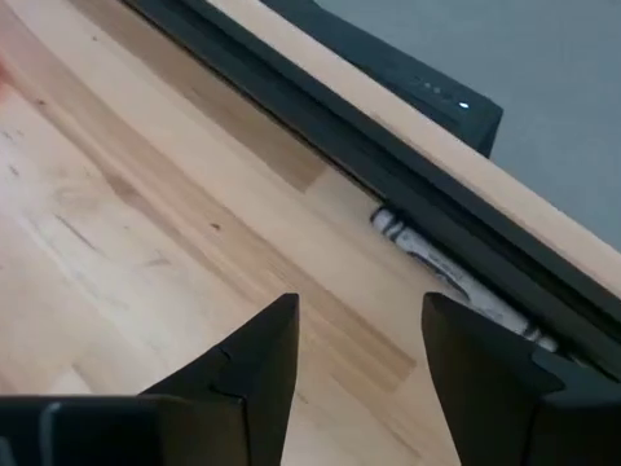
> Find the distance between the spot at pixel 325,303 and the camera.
16.1cm from the camera.
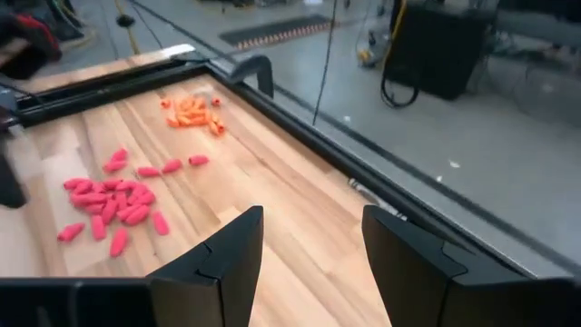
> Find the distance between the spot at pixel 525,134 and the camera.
181.5cm from the camera.
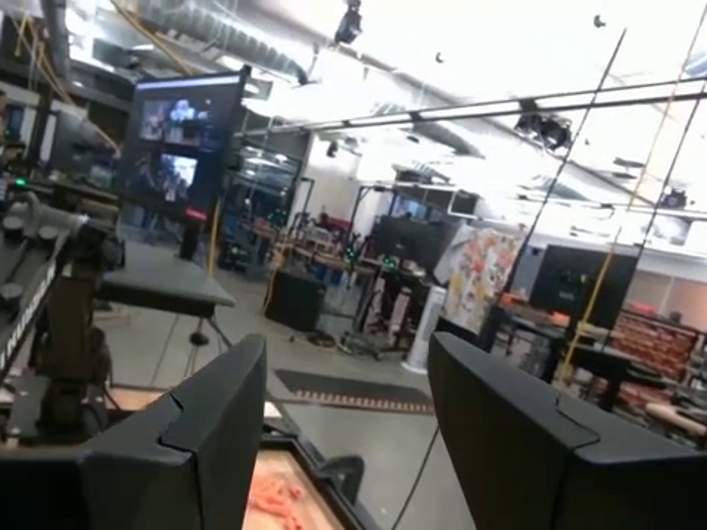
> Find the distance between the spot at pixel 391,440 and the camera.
302.3cm from the camera.
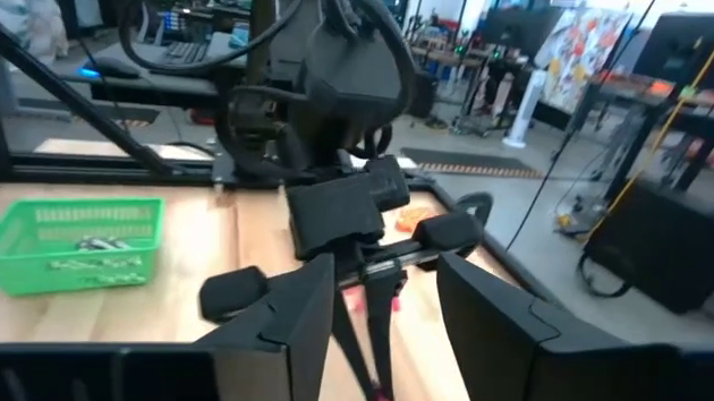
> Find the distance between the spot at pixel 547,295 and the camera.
49.7cm from the camera.
